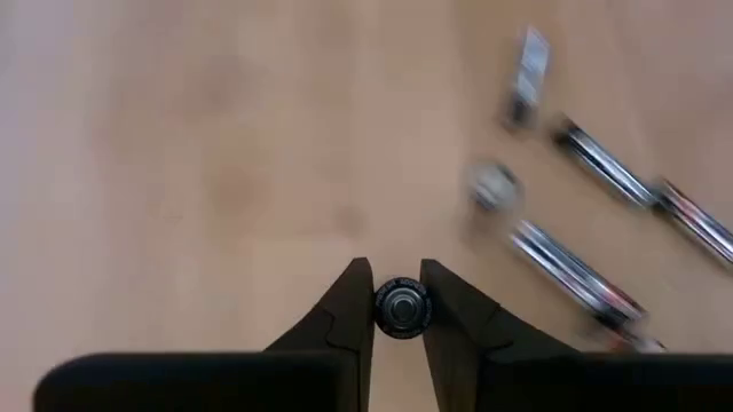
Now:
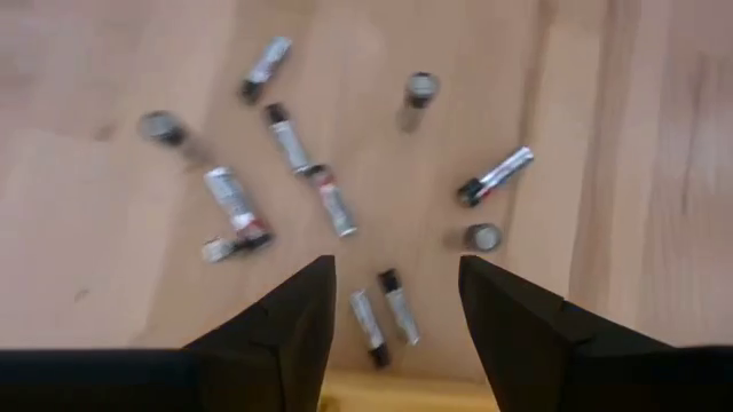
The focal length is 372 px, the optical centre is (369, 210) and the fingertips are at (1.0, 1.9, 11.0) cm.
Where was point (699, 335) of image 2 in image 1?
out of view
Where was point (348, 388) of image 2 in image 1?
out of view
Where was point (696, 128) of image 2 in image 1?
out of view
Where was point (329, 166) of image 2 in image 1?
[665, 179]
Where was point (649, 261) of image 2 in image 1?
out of view
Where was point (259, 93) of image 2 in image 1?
[529, 115]
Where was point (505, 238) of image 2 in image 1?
out of view
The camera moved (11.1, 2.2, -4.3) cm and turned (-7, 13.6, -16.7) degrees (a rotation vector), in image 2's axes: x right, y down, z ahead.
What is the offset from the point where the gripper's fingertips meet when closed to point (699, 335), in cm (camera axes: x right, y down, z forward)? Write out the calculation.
In image 1: out of view, so can't triangulate
Depth by eye ~ 21.5 cm
Right of the camera ~ 19.3 cm
Down from the camera ~ 7.4 cm
From the fingertips = (right, down, depth) - fingertips = (19.3, 7.4, 21.5) - (1.0, 1.9, 11.0) = (18.3, 5.5, 10.5) cm
Between the fingers? no
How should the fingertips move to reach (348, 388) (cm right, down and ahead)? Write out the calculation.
In image 1: out of view, so can't triangulate
Depth by eye ~ 16.6 cm
Right of the camera = (x - centre x) * depth / focal length = (348 - 369) * 16.6 / 372 = -0.9 cm
Down from the camera = (y - centre y) * depth / focal length = (388 - 210) * 16.6 / 372 = 7.9 cm
From the fingertips = (right, down, depth) - fingertips = (-0.9, 7.9, 16.6) - (1.0, 1.9, 11.0) = (-1.9, 6.0, 5.6) cm
Between the fingers? no
